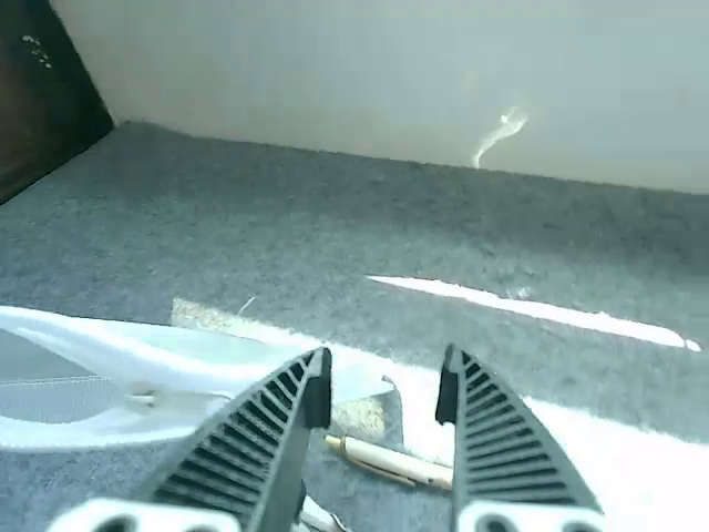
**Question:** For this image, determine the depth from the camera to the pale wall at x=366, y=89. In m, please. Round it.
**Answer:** 0.48 metres

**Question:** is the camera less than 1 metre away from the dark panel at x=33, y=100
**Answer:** yes

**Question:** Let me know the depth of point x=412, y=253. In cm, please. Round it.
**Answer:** 41 centimetres

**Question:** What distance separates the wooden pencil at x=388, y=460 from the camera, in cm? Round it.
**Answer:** 28 centimetres

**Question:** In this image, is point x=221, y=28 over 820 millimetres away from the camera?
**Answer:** no

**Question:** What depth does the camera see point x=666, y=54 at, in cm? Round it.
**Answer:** 35 centimetres

